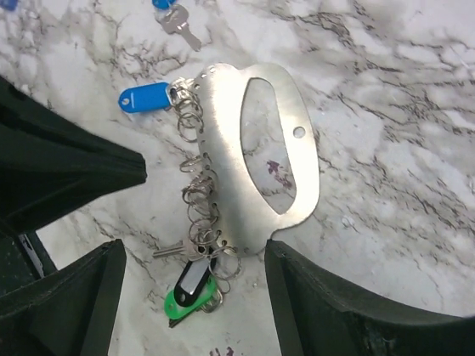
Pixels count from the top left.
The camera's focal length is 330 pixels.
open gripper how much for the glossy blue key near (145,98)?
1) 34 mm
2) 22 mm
2)

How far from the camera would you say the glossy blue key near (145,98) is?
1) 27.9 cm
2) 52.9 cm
1)

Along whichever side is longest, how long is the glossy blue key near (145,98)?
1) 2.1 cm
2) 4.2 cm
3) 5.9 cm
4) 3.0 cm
2)

